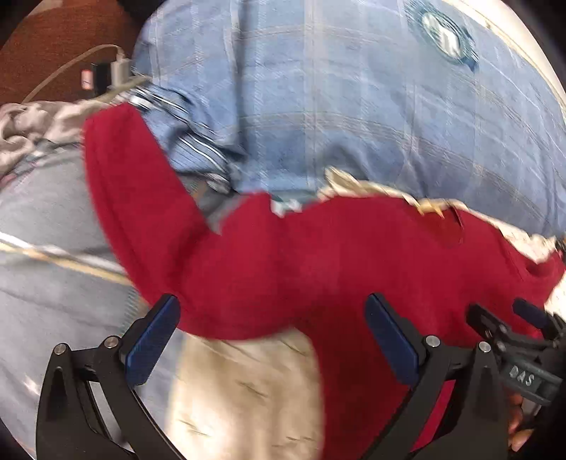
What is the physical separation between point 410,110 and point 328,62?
13.7cm

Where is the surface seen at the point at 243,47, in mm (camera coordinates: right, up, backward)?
(-46, 281, -242)

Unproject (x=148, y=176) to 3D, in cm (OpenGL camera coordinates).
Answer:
(-13.7, 6.0, -20.6)

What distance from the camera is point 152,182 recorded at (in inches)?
8.18

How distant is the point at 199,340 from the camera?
0.544 ft

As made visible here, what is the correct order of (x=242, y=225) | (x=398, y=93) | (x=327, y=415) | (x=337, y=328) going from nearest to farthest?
(x=327, y=415)
(x=337, y=328)
(x=242, y=225)
(x=398, y=93)

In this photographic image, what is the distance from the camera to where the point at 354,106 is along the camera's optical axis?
251mm

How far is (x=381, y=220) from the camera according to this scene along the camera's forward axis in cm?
23.6

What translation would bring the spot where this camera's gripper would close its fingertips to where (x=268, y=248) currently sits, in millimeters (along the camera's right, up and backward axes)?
(-4, 20, -51)

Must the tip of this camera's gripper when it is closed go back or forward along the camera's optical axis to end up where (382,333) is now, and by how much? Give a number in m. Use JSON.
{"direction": "back", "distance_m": 0.046}

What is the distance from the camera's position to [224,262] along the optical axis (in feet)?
0.599

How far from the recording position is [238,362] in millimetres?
148

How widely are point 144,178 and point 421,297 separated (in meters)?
0.302

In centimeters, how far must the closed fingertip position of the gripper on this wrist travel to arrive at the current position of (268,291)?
3.6

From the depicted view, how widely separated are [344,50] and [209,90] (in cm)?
20.5

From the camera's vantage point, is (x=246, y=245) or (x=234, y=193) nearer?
(x=246, y=245)

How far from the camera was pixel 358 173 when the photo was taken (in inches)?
11.50

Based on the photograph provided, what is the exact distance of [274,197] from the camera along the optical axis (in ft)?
1.083

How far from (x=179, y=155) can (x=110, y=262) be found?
161 mm

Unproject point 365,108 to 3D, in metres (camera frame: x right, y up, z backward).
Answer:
(0.129, 0.172, -0.249)

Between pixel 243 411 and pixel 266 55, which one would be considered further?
pixel 266 55

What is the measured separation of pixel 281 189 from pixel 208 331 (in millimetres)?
238

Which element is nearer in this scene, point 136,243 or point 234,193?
point 136,243

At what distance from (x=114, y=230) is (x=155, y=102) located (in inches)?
8.17

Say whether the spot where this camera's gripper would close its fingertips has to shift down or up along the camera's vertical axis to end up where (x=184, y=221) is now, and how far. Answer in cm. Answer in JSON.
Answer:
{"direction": "up", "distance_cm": 4.5}

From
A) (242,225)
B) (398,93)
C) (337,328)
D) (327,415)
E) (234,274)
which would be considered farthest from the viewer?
(398,93)

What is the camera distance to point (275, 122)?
28.3 cm
